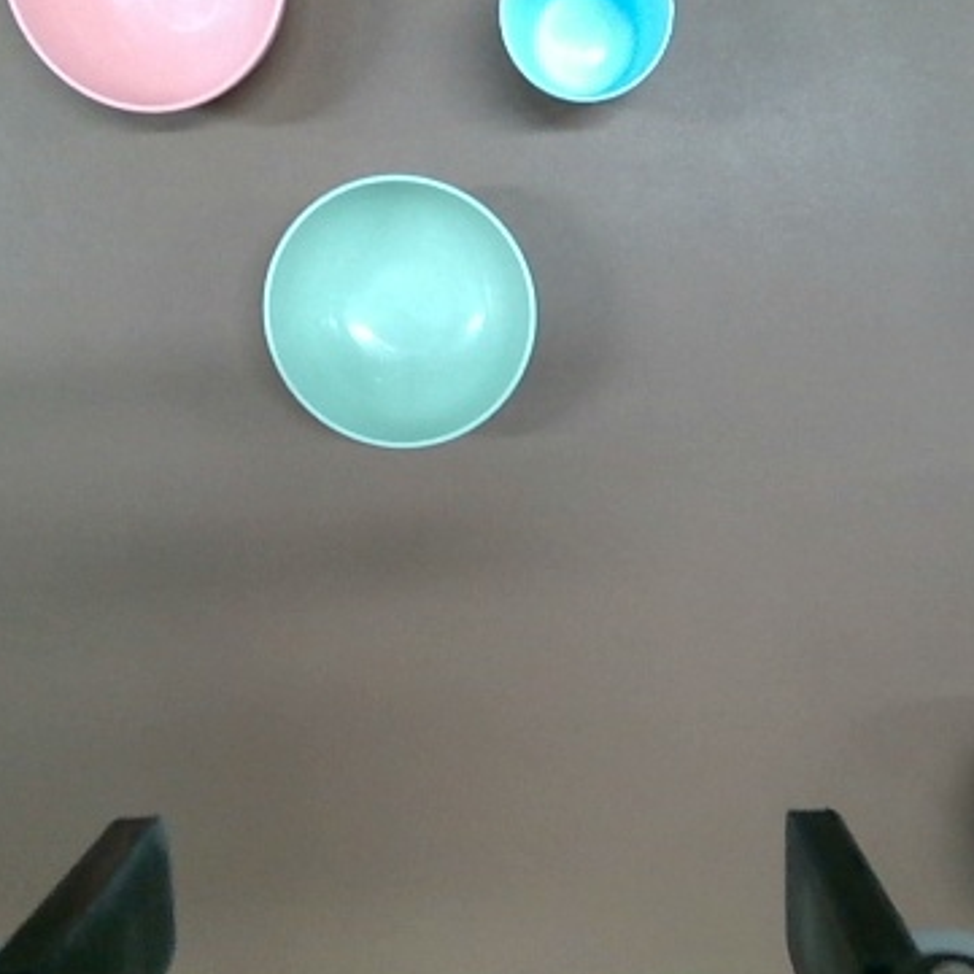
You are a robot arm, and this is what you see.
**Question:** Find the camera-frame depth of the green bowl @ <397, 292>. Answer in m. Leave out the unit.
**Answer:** 0.555

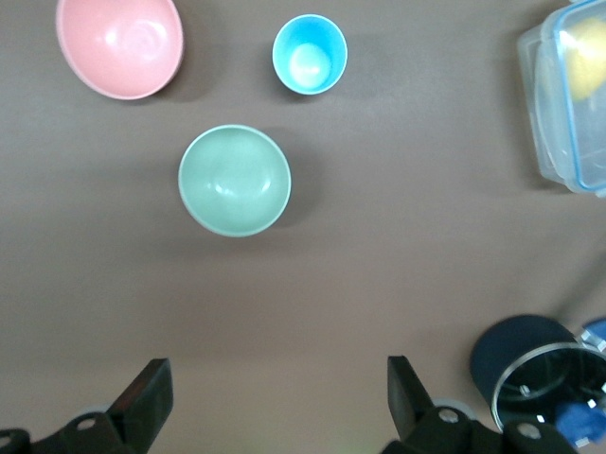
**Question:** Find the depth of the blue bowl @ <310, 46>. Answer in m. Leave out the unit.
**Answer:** 0.440

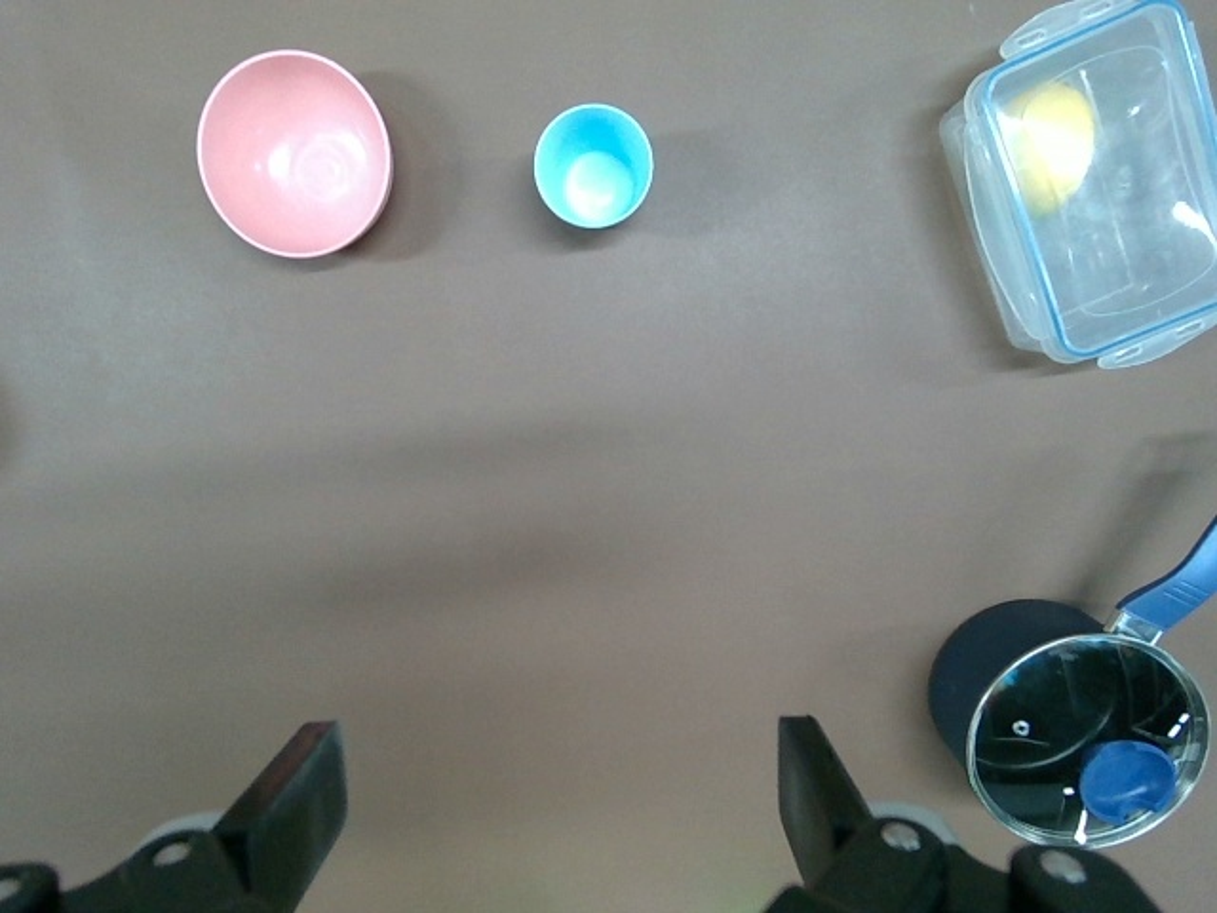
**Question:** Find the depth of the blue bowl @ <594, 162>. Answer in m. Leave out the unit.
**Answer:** 0.543

